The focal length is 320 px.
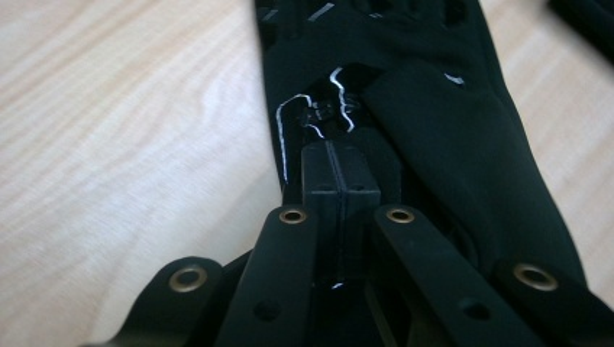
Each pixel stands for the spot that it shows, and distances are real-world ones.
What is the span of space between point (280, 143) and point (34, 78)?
3.88 inches

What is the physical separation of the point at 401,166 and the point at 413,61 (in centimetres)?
4.5

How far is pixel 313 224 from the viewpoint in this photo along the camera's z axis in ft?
0.24

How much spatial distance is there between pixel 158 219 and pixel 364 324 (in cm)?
7.5

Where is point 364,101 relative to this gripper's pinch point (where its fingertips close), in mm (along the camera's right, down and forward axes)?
(11, -28, 1)

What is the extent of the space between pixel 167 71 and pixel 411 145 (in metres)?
0.10

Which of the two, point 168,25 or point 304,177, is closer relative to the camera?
point 304,177

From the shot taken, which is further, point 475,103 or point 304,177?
point 475,103

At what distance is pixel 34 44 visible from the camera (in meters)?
0.12

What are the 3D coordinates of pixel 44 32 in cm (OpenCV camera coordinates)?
(-10.5, -5.7, 12.5)

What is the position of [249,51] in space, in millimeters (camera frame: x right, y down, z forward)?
(-24, -51, 130)

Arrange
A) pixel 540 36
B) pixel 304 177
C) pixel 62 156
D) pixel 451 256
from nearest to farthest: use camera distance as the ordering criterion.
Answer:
pixel 451 256
pixel 304 177
pixel 62 156
pixel 540 36

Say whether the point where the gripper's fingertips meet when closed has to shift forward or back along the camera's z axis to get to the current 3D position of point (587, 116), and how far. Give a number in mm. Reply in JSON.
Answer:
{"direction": "forward", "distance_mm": 24}

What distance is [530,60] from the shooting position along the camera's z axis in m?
0.14

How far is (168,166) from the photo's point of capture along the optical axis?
4.47 inches

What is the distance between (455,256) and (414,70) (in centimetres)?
8.1

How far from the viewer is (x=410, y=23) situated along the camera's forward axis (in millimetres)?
128

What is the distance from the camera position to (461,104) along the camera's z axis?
0.381 ft

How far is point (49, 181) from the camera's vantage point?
0.11m

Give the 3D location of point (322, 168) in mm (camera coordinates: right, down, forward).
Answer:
(4, -2, 93)

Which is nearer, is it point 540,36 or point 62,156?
point 62,156

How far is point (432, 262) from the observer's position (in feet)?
0.20

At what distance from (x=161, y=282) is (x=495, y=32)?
16.7 centimetres

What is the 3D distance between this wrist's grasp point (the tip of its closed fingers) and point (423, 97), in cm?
4.5

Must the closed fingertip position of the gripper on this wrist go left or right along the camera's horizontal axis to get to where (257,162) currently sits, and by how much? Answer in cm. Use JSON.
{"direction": "left", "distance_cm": 2.8}

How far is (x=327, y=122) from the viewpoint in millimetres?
109

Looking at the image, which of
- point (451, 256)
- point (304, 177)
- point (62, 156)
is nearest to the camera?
point (451, 256)
